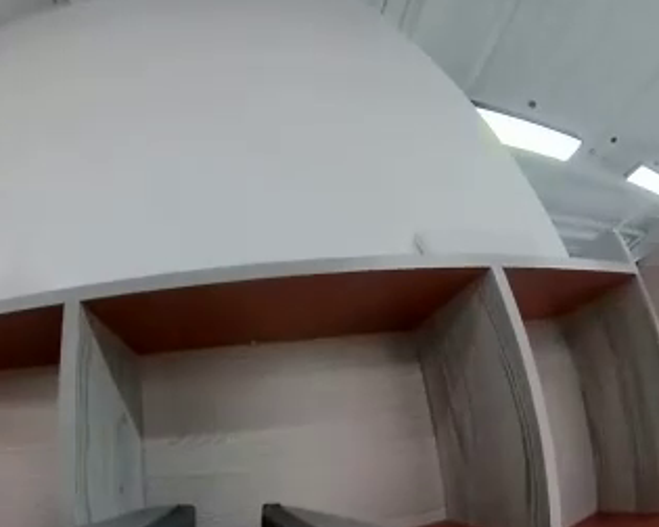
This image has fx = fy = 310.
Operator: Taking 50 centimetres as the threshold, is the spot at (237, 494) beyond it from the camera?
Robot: No
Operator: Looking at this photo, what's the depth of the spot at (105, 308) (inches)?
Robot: About 6.9 inches
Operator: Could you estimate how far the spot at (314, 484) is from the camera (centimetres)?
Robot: About 24.8 centimetres
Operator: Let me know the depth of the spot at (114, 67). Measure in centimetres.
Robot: About 56.6 centimetres
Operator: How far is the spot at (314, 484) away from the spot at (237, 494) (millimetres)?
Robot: About 73 millimetres
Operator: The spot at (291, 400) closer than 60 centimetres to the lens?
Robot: Yes
